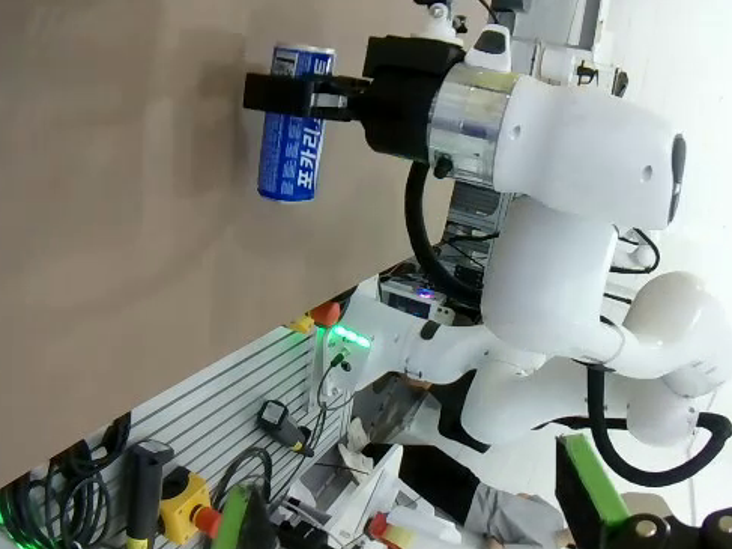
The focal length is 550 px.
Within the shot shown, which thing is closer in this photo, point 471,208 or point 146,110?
point 146,110

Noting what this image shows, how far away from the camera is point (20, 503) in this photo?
41.9cm

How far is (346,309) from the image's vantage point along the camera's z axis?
3.359ft

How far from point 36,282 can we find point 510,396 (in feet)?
2.360

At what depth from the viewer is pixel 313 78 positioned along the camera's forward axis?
0.394 metres

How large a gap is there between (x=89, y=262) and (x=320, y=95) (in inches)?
8.28

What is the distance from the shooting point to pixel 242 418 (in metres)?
0.852

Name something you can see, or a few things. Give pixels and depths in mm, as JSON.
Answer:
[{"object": "can", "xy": [298, 145], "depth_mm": 453}]

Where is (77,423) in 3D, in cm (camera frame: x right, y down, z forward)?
(-23.1, 11.5, 38.2)

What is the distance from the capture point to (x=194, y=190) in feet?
1.442

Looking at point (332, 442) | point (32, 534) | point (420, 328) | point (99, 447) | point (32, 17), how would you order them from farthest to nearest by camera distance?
1. point (332, 442)
2. point (420, 328)
3. point (99, 447)
4. point (32, 534)
5. point (32, 17)

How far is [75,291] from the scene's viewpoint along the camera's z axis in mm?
356

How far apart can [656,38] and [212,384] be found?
14.262 feet

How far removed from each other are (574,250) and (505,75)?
14.2cm

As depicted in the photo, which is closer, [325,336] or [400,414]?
[325,336]

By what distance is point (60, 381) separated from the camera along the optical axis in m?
0.359

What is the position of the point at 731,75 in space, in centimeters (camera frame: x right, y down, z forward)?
(283.7, -161.2, 341.2)

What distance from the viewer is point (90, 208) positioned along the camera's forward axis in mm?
349
